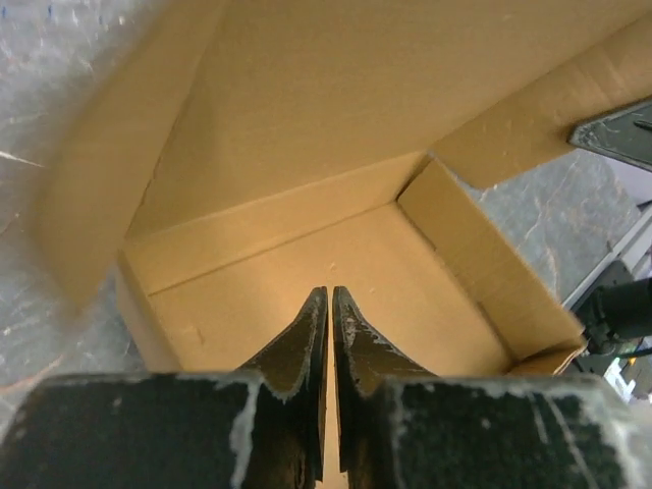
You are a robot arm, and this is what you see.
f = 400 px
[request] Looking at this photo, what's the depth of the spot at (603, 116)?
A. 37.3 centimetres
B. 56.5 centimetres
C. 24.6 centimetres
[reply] C
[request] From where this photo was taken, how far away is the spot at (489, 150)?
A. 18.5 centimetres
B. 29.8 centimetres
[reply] B
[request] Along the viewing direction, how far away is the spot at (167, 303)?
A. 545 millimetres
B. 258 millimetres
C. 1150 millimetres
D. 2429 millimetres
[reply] B
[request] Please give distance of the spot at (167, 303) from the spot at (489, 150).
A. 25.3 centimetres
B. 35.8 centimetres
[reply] A
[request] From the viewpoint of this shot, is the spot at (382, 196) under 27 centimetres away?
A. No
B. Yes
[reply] A
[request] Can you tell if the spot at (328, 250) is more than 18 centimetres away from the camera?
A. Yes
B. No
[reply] A
